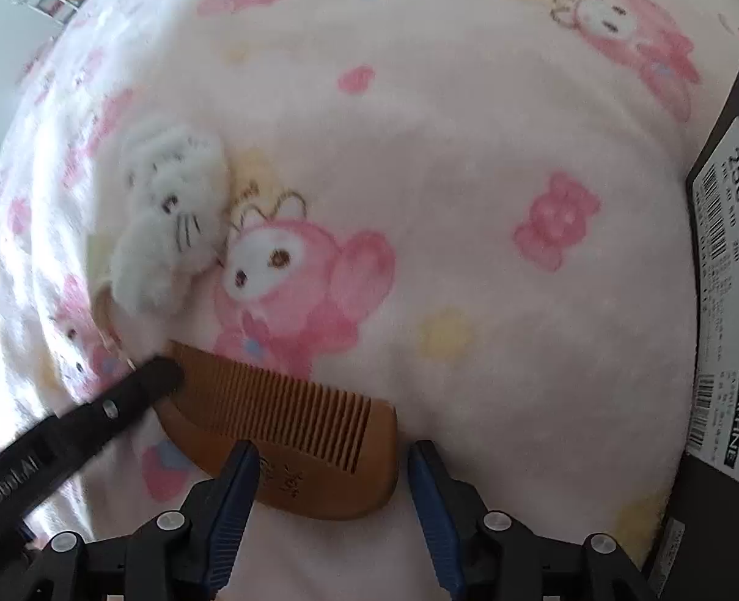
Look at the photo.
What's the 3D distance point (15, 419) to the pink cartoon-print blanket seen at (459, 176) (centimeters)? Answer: 32.2 cm
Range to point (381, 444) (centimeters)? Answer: 10.5 cm
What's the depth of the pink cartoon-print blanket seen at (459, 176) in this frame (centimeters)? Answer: 11.7 cm
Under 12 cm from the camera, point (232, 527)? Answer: yes
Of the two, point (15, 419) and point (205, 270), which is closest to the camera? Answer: point (205, 270)
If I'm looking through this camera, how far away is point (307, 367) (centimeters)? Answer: 12.4 cm
